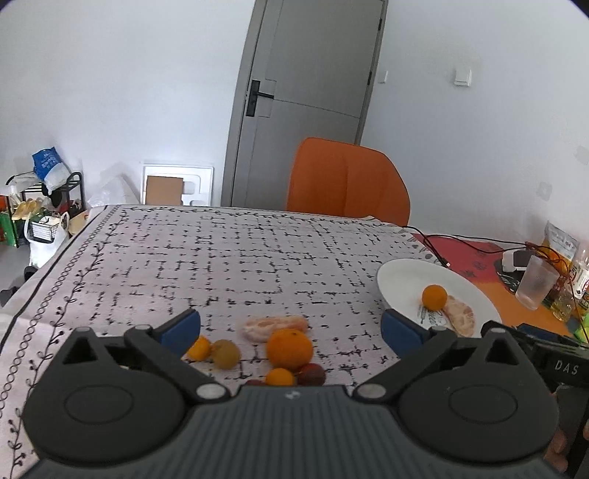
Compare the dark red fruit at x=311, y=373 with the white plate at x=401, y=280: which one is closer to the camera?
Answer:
The dark red fruit.
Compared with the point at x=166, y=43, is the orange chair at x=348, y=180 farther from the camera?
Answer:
No.
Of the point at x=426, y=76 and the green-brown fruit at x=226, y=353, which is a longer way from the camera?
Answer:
The point at x=426, y=76.
